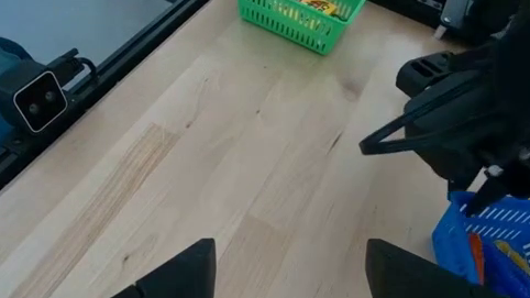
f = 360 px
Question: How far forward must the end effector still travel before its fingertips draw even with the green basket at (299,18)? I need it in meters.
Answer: 0.37 meters

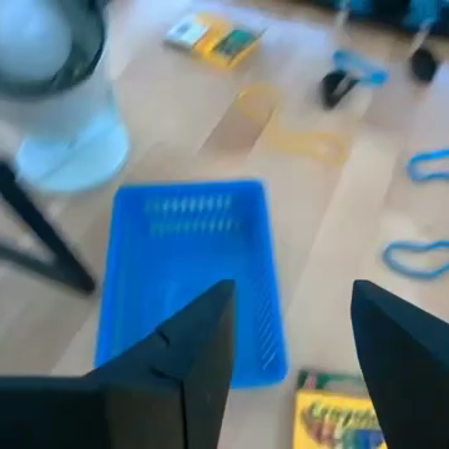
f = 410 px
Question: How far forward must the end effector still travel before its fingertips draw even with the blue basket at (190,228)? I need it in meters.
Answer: 0.23 meters

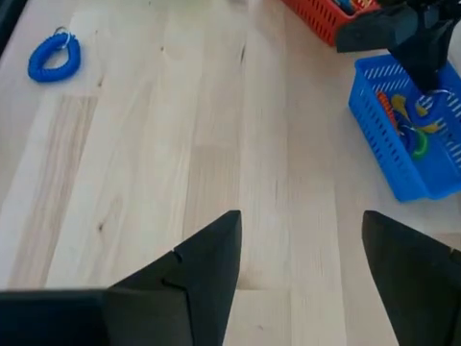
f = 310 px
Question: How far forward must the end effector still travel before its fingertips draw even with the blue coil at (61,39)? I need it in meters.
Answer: 0.24 meters

